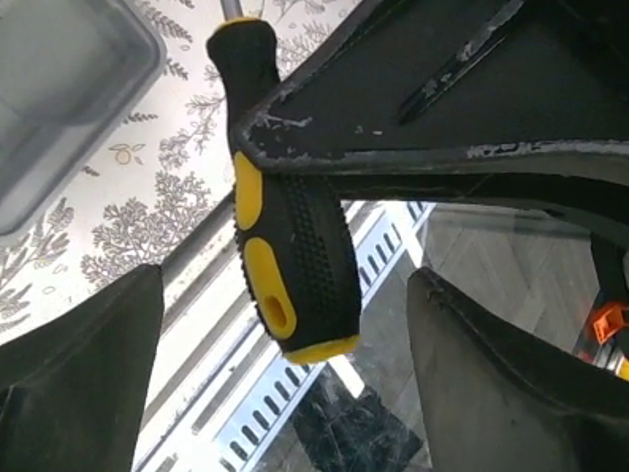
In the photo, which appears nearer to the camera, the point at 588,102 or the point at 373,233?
the point at 588,102

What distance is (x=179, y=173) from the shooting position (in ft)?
1.058

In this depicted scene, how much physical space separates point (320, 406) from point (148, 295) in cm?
30.9

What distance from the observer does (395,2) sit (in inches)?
5.27

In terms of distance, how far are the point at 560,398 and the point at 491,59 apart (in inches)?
3.25

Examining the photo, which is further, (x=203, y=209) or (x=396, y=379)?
(x=396, y=379)

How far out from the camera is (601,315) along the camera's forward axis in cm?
73.7

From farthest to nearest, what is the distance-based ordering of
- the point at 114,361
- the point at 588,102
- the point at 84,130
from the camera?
the point at 84,130, the point at 588,102, the point at 114,361

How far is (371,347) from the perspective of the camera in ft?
1.480

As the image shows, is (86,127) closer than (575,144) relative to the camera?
No

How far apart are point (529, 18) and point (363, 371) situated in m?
0.345

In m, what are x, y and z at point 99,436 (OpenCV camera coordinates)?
(-0.034, 0.031, 0.097)

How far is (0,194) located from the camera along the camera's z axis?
245 mm

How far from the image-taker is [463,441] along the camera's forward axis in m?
0.098

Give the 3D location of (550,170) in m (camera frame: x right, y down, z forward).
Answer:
(0.049, -0.014, 0.129)

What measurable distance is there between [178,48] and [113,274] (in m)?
0.121

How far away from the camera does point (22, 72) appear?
256 mm

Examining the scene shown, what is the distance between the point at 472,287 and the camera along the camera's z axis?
21.36 inches

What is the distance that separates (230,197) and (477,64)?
0.784ft

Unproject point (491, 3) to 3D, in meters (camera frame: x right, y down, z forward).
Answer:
(0.039, -0.051, 0.133)

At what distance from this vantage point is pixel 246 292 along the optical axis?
0.363 m

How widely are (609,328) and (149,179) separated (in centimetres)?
63.2

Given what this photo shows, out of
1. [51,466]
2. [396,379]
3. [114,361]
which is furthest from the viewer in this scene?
[396,379]
